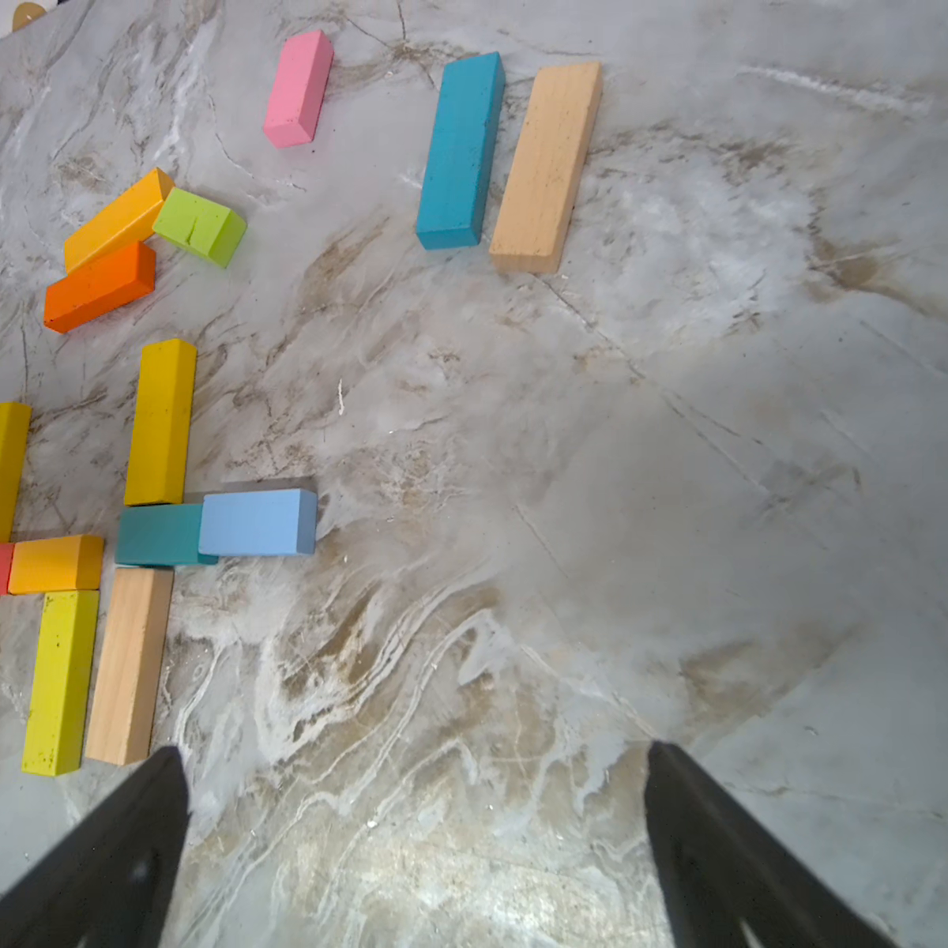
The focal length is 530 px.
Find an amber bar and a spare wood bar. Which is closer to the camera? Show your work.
Amber bar: pixel (119, 218), depth ≈ 35.5 cm
Spare wood bar: pixel (545, 167), depth ≈ 23.9 cm
Comparison: 23.9 < 35.5
Closer to the camera: spare wood bar
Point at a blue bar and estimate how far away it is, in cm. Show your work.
Position in the image: (460, 151)
Edge pixels: (446, 248), (476, 56)
Apparent span = √((476 − 446)² + (248 − 56)²) = 194 px
Real span ≈ 9.5 cm
Depth = focal length × real span / apparent span = 530 × 9.5 / 194 = 26.0 cm
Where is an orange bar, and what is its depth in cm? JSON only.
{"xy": [98, 287], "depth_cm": 35.0}
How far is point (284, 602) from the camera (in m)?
0.26
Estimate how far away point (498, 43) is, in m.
0.28
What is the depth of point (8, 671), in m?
0.33
